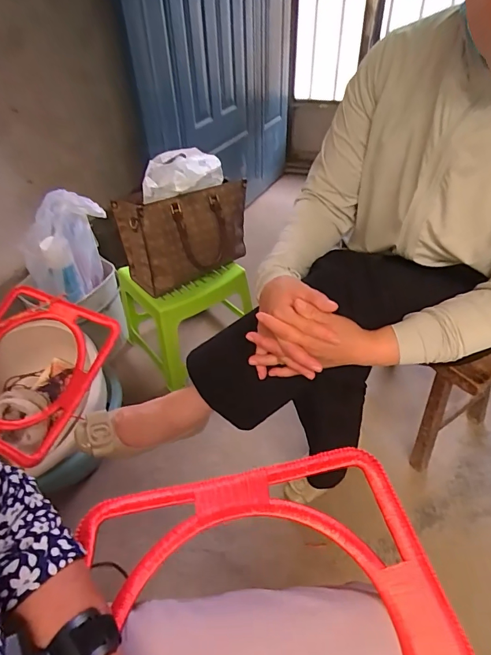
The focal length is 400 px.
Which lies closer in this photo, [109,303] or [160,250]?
[160,250]

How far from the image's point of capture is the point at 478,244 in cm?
54.4

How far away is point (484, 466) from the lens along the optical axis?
3.111ft

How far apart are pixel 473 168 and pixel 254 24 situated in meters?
1.314

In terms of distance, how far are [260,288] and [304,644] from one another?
407 millimetres

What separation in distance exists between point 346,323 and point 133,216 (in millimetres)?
635

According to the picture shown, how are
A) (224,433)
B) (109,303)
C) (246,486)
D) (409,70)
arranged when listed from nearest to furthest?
(246,486), (409,70), (224,433), (109,303)

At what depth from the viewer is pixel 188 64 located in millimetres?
1421

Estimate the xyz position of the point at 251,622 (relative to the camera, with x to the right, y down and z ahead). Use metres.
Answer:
(0.005, 0.251, 0.340)

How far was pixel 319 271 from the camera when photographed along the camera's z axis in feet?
1.965

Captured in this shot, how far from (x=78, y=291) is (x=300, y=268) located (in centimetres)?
68.3

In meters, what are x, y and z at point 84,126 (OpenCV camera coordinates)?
(-0.506, -0.629, 1.254)

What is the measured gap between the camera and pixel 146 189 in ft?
3.173

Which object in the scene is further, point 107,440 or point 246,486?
point 107,440

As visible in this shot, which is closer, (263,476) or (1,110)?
(263,476)

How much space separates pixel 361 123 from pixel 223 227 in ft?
1.690

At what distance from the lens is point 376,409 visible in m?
1.100

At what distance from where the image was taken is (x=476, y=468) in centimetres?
94.5

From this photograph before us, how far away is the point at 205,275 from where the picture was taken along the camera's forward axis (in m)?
1.130

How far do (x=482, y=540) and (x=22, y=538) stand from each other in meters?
0.882

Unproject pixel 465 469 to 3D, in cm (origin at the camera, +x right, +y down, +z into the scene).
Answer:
(52.0, 33.4, 94.3)

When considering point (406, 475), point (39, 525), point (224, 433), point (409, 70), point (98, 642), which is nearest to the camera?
point (98, 642)

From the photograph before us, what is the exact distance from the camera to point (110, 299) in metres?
1.226
